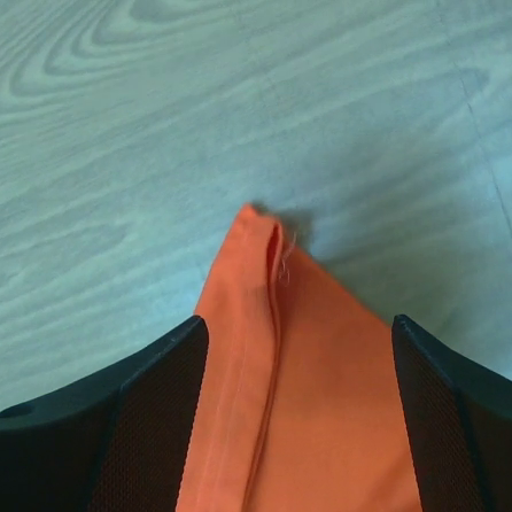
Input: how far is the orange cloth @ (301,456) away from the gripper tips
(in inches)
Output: Around 2.7 inches.
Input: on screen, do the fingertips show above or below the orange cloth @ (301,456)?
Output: Above.
